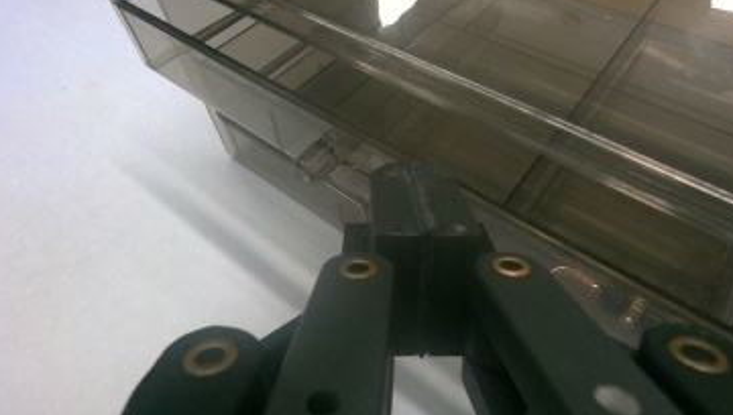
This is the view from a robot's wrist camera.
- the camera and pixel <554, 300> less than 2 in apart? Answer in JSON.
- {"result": false}
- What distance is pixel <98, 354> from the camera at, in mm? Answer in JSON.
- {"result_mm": 184}
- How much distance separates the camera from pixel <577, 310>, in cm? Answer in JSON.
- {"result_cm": 6.3}
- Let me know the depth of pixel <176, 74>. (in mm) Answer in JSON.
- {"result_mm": 189}
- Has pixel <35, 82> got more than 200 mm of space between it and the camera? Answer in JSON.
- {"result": true}
